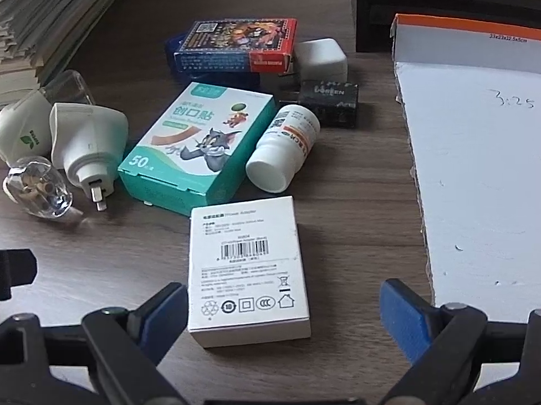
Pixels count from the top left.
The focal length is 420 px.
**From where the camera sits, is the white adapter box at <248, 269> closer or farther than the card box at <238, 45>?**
Closer.

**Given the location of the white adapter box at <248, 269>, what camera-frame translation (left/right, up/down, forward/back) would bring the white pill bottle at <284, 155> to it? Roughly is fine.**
Left by 2 cm, then down by 6 cm, then back by 5 cm.

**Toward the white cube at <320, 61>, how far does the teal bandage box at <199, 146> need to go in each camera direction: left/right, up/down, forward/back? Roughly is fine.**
Right by 8 cm, then up by 8 cm, then forward by 7 cm.

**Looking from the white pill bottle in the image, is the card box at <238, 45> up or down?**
Up.

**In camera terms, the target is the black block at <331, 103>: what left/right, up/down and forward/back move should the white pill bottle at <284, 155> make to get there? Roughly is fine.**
Right by 3 cm, then up by 4 cm, then forward by 4 cm.

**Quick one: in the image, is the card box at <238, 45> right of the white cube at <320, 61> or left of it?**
Left.

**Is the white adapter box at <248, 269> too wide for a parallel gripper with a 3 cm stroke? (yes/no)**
Yes.

